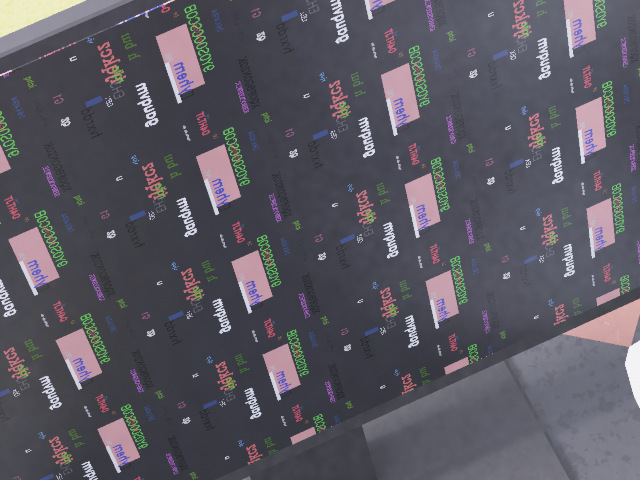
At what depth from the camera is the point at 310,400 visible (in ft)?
3.62

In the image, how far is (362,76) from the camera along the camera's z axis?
94.0 cm

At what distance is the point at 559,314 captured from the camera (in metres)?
1.13

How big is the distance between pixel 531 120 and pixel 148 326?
16.9 cm

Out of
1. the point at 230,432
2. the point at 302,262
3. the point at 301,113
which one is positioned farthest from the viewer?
the point at 230,432

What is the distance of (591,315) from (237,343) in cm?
18.4

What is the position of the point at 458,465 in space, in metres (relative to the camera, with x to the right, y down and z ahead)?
(0.065, 0.105, 1.215)

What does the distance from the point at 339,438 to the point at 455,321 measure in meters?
0.09

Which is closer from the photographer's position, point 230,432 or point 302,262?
point 302,262

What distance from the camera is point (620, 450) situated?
1.22 m

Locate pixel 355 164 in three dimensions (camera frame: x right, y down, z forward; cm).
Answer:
(1.3, -2.9, 98.2)

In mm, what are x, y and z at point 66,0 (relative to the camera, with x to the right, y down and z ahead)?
(-134, -126, 1369)

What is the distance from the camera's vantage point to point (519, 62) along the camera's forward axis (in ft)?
3.19

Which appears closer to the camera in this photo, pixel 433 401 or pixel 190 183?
pixel 190 183

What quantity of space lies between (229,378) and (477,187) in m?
0.13

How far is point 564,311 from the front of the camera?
113.4 cm

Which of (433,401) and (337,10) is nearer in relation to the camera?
(337,10)

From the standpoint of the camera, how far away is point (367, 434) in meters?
1.23

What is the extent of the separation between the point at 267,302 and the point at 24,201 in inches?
5.80

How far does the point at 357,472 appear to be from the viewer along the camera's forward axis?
119.3 cm

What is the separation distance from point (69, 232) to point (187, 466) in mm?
195

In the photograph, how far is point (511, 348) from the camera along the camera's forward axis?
1.14 meters

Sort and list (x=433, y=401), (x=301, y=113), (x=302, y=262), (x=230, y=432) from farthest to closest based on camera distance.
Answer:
(x=433, y=401) → (x=230, y=432) → (x=302, y=262) → (x=301, y=113)
